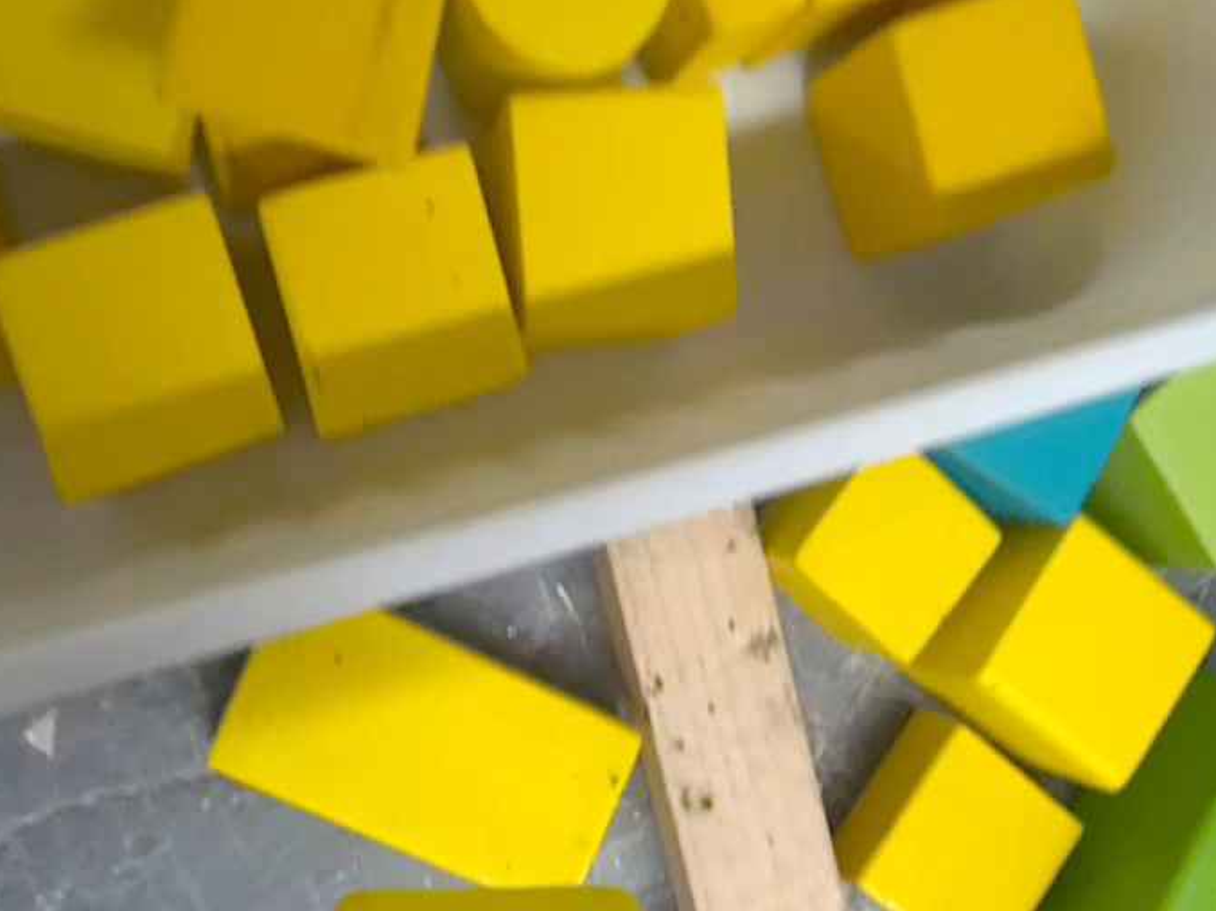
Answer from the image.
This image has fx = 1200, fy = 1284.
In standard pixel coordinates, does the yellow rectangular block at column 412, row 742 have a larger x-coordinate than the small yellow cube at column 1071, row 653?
no

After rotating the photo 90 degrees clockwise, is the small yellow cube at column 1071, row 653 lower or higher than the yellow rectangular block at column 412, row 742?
lower

